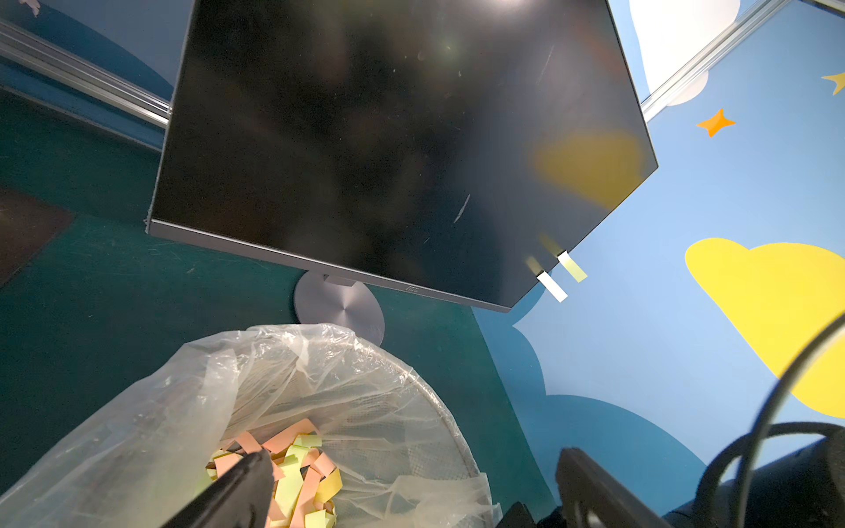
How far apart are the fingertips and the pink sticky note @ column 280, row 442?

My estimate: 23.7 centimeters.

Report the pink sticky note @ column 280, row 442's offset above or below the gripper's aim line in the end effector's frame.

The gripper should go 15.8 centimeters down.

